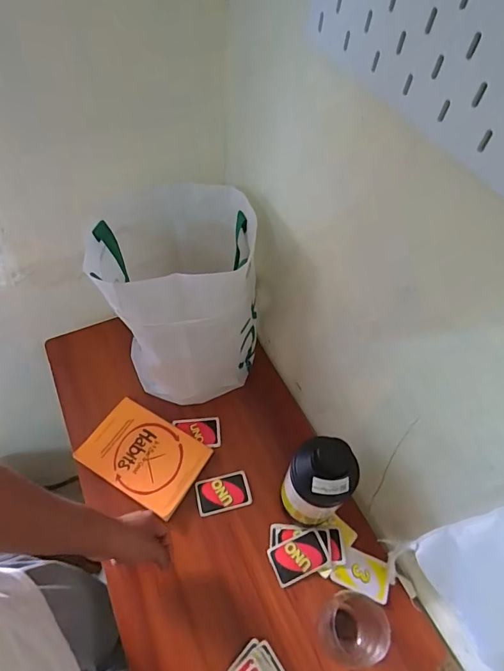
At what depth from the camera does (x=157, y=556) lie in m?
0.558

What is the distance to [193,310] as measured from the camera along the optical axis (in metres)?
0.570

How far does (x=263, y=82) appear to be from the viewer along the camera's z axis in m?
0.611

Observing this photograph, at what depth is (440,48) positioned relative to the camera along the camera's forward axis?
0.901 ft

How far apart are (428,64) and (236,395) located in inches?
24.33

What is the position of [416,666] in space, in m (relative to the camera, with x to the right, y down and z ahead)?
(0.228, 0.461, 0.568)

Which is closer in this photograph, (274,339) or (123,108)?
(123,108)

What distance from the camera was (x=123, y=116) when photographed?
60.9 centimetres

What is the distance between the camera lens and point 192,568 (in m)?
0.611

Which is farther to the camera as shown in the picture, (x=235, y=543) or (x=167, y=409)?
(x=167, y=409)

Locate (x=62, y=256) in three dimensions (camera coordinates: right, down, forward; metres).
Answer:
(-0.323, -0.135, 0.696)

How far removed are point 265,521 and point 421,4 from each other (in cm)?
66.5

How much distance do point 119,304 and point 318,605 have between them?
1.709ft

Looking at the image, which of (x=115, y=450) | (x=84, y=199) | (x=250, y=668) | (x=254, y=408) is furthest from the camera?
(x=254, y=408)

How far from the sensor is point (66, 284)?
738 mm

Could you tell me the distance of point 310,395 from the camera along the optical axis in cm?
72.6

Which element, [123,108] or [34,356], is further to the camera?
[34,356]

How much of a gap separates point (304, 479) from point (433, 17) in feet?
1.596

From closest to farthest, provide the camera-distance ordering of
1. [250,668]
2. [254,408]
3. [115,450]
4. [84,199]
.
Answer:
[250,668]
[84,199]
[115,450]
[254,408]

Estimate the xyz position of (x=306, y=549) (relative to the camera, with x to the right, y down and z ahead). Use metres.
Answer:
(0.084, 0.334, 0.637)

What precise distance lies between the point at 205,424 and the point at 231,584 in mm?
261

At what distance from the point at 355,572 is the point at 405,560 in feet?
0.259

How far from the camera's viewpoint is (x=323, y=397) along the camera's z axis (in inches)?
27.75
